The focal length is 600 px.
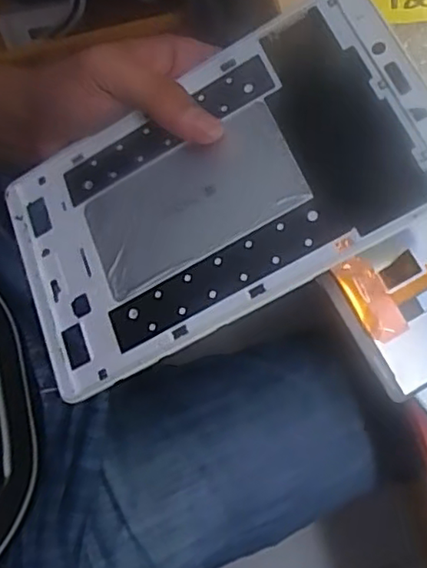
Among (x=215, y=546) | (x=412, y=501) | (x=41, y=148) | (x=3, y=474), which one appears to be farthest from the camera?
(x=412, y=501)

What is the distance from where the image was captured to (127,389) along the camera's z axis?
1.658 feet

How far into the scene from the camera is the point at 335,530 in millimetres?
1003

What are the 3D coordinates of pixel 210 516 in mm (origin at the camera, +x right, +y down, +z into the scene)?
(-1, 169, 455)

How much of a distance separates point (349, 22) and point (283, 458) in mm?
312

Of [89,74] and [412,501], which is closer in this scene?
[89,74]

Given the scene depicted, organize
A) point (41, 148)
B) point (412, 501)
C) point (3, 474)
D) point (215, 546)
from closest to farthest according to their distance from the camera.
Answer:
point (41, 148) → point (3, 474) → point (215, 546) → point (412, 501)

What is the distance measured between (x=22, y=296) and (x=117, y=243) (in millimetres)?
207

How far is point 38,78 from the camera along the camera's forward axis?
0.288 m

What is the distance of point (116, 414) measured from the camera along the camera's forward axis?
49.1 centimetres

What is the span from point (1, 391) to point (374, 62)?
12.82 inches

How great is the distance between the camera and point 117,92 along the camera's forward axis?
274mm

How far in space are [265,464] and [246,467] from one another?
1.4 cm

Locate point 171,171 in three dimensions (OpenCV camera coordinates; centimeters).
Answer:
(-2.0, -5.4, 28.6)

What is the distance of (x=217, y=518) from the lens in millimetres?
455

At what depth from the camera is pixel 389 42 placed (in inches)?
9.86

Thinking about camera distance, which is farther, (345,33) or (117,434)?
(117,434)

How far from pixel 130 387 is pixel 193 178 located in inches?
10.56

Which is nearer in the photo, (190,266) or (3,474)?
(190,266)

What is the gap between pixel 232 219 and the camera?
10.47 inches

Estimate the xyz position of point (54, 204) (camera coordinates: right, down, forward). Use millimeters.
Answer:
(-80, -41, 309)

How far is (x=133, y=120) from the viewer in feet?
0.966

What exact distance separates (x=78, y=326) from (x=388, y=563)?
0.872 m
